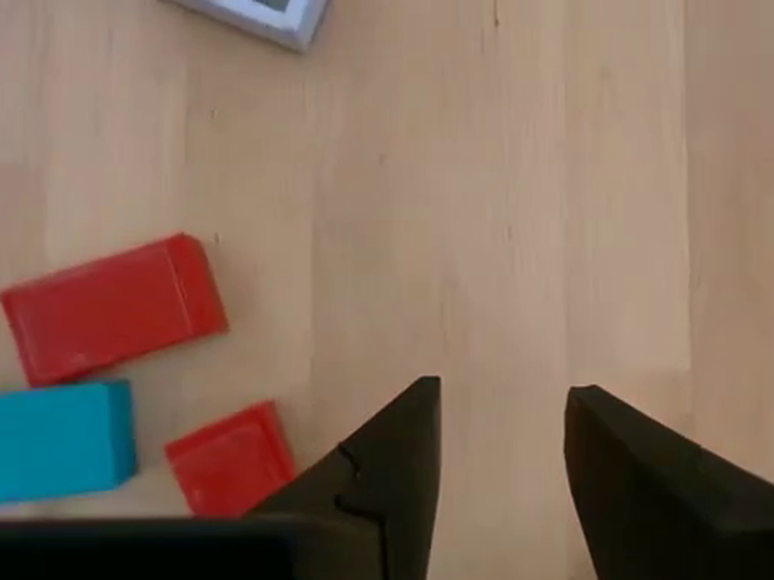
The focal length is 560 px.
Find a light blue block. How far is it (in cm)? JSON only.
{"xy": [33, 445], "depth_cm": 17.2}
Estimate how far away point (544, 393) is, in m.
0.200
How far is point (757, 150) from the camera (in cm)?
21.2
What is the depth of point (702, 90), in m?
0.212
